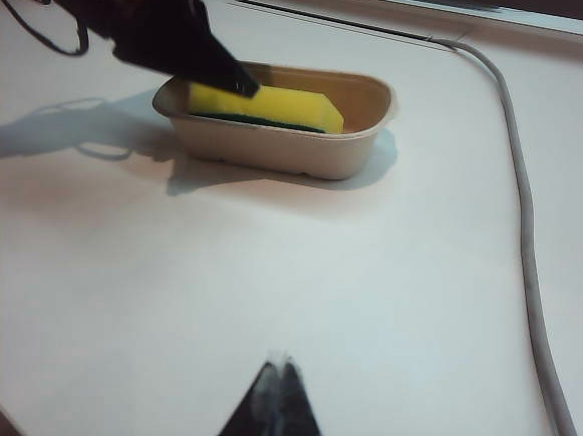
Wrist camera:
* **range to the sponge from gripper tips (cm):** 26
